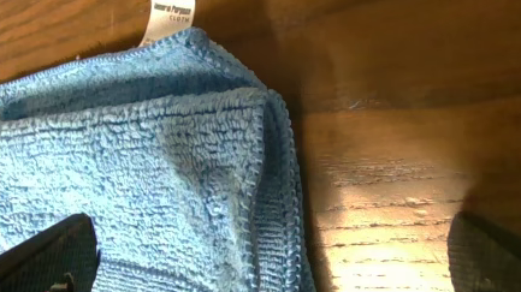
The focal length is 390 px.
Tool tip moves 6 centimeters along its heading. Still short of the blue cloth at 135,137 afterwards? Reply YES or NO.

NO

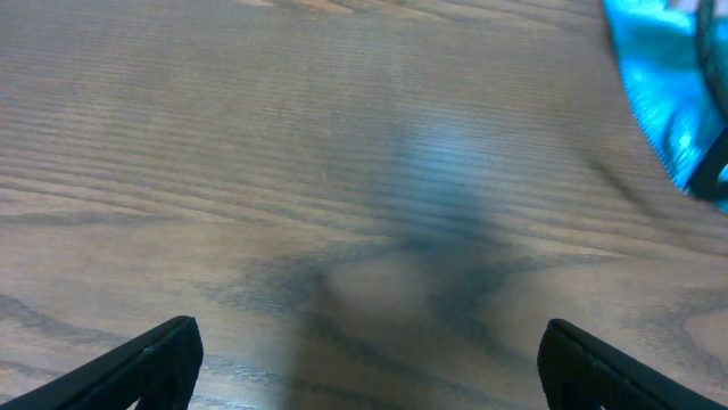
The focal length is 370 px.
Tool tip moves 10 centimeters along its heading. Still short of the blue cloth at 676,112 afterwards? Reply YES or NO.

YES

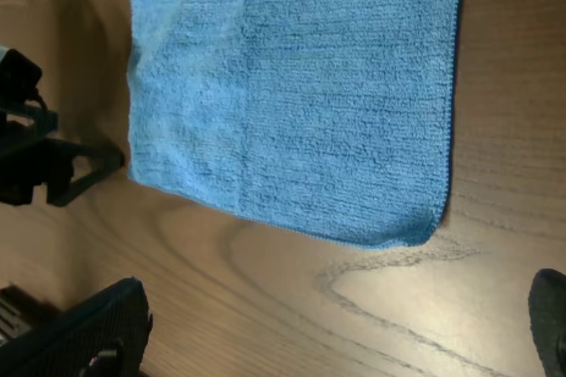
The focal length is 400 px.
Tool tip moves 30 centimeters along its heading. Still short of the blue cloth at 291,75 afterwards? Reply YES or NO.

NO

